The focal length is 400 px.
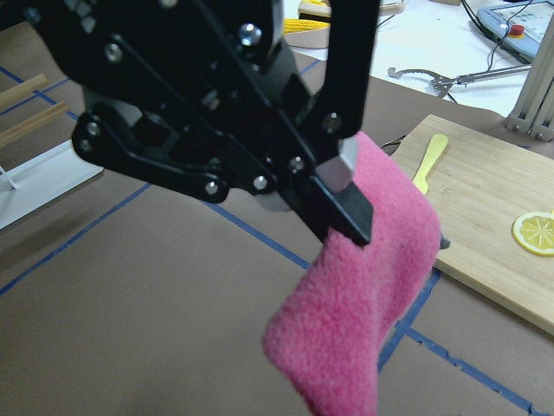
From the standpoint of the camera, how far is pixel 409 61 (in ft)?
3.161

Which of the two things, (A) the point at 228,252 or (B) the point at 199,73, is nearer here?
(B) the point at 199,73

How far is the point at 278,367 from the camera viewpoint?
15.9 centimetres

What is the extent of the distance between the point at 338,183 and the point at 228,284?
337mm

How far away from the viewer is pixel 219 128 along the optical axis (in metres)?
0.146

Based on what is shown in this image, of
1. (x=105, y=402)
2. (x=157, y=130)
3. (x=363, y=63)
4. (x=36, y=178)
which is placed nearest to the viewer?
(x=363, y=63)

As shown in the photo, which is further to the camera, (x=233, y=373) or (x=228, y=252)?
(x=228, y=252)

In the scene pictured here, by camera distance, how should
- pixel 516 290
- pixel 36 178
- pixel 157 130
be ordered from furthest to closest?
1. pixel 36 178
2. pixel 516 290
3. pixel 157 130

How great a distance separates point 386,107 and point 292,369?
1.932ft

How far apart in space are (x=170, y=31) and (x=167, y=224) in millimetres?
434

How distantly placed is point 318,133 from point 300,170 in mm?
16

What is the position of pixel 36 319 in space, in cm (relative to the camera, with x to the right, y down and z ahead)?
(-27.6, 12.9, 45.7)

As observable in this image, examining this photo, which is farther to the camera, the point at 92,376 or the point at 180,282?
the point at 180,282

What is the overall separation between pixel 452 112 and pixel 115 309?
0.570 meters

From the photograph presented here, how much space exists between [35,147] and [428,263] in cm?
69.9

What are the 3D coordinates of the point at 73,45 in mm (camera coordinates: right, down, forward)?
(-69, -54, 134)

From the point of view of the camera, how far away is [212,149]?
0.152m

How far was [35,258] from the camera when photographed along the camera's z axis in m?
0.517

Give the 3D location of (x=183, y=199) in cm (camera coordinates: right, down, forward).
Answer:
(-13.3, -1.0, 56.6)

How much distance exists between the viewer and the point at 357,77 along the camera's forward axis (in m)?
0.125

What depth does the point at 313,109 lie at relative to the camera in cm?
13.7

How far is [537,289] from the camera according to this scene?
0.412 meters

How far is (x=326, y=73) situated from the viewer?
0.128 meters
